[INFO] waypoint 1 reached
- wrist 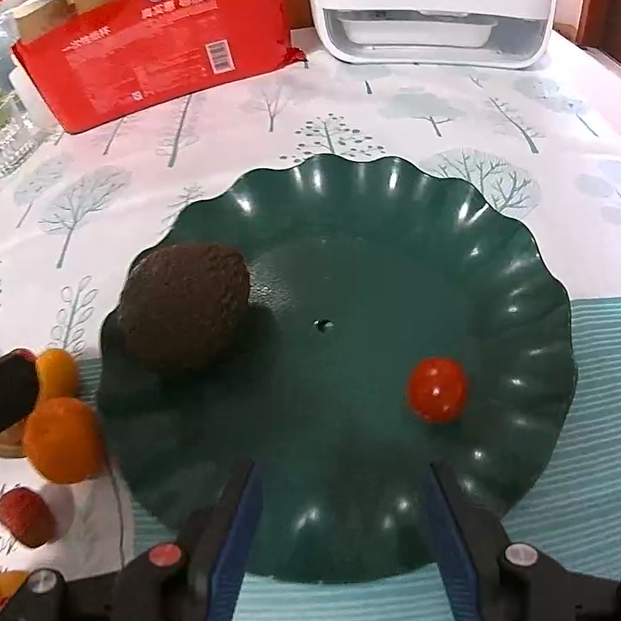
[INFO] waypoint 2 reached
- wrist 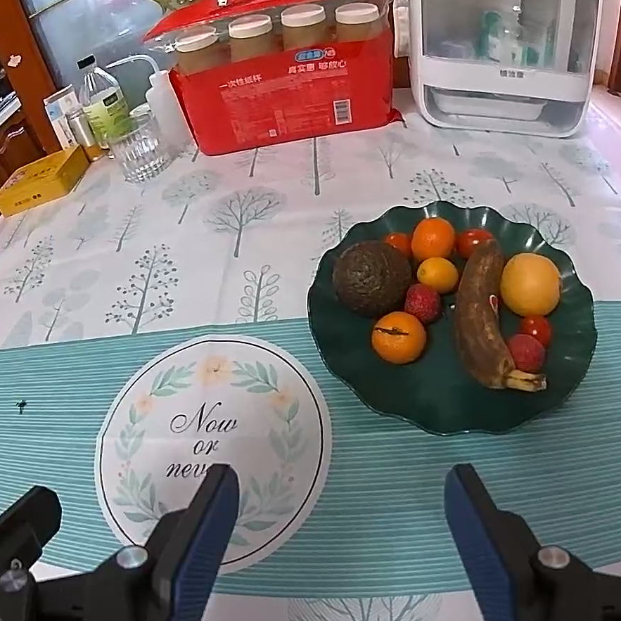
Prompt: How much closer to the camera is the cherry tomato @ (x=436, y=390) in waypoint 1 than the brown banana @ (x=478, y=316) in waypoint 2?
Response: 12.7 centimeters

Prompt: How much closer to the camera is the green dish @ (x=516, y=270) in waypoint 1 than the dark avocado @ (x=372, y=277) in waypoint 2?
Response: 10.6 centimeters

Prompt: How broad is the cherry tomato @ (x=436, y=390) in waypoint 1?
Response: Around 2.7 centimeters

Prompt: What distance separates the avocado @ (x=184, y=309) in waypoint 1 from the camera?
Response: Around 17.8 centimeters

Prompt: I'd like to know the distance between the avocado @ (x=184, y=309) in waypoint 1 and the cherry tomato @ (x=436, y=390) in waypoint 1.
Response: Around 11.4 centimeters

